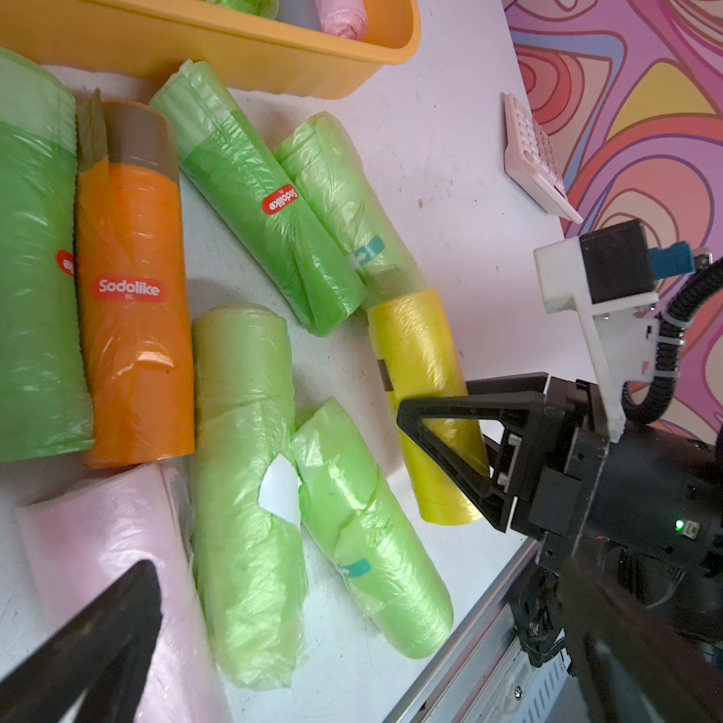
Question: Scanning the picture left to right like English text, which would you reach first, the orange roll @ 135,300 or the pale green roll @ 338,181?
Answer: the orange roll

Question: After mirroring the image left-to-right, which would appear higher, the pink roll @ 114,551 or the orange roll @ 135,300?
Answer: the orange roll

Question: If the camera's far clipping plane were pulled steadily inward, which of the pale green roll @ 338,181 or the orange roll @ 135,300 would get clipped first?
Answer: the pale green roll

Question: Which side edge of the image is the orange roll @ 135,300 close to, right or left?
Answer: left

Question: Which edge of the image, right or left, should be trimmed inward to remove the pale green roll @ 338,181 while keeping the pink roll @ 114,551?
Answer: right

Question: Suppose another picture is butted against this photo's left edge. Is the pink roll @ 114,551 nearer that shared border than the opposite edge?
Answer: yes

